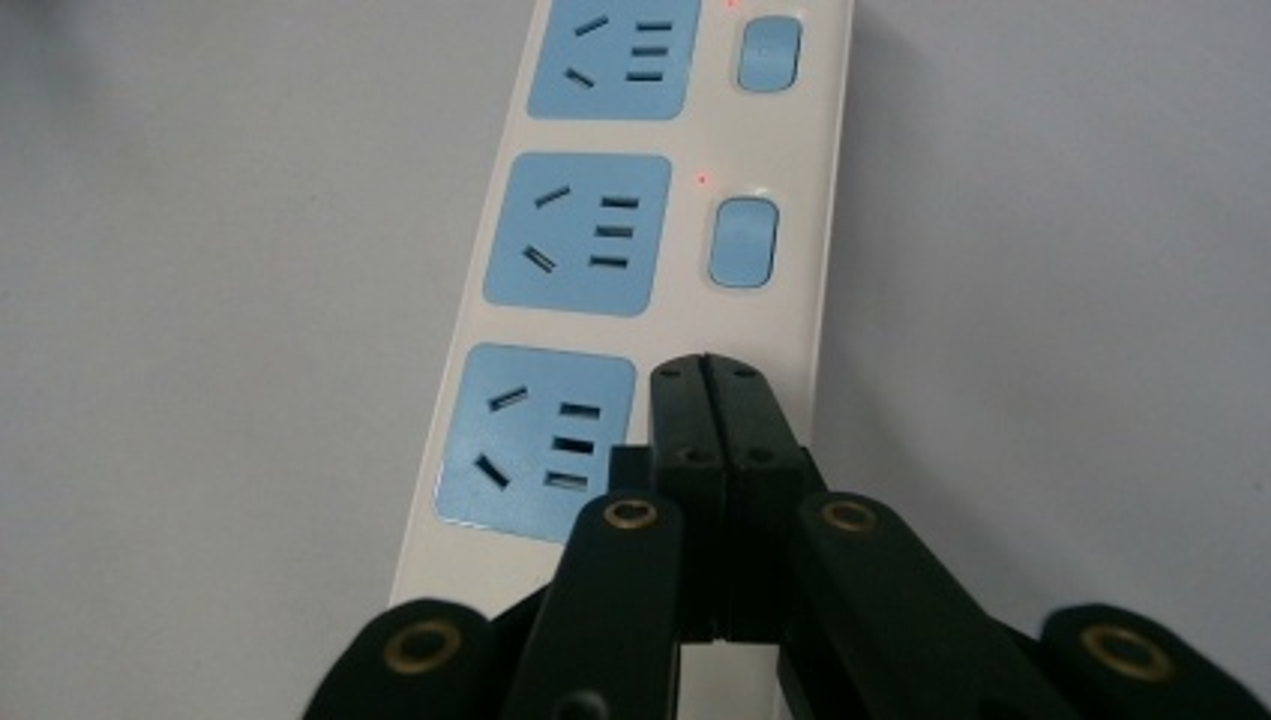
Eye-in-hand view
<question>Ignore everything else; how wide is the blue switch at (744,247) in millimetres? Reply in plain English.</question>
<answer>My estimate is 10 mm.</answer>
<question>Depth to the power strip, please. Measure in millimetres. Reply in plain English.</question>
<answer>Roughly 124 mm.</answer>
<question>In three-dimensional space, how far apart are the power strip at (651,247) and the blue switch at (744,247) in millimetres? Reply in plain English.</question>
<answer>They're about 17 mm apart.</answer>
